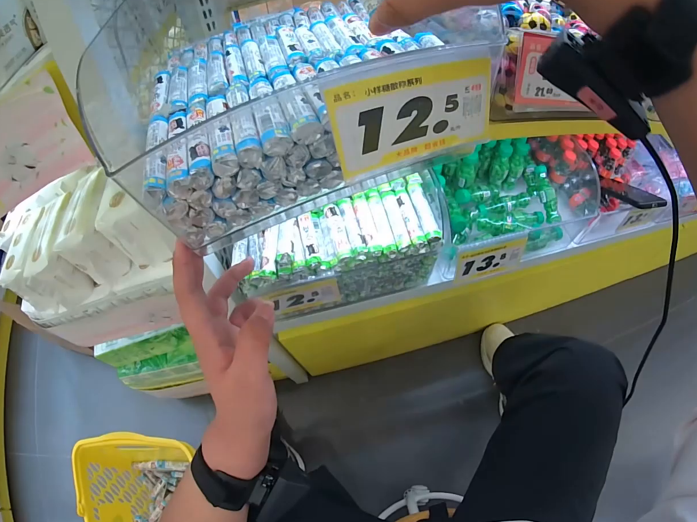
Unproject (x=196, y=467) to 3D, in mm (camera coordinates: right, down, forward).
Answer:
(-130, 168, 235)

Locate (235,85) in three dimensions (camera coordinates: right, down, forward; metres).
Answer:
(-0.080, -0.124, 0.216)

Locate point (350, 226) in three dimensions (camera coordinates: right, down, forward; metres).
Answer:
(0.002, -0.038, 0.394)

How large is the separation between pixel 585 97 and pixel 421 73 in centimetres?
9.1

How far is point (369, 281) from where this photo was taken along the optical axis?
43.7 cm

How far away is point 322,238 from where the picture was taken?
1.344 ft

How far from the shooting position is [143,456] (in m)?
0.560

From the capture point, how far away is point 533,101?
0.762ft

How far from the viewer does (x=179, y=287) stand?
0.224 meters

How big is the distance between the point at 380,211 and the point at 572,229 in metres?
0.347

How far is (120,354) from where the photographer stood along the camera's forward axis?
539mm

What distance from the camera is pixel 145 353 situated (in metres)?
0.554

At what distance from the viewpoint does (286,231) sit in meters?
0.385

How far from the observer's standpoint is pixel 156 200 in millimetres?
183
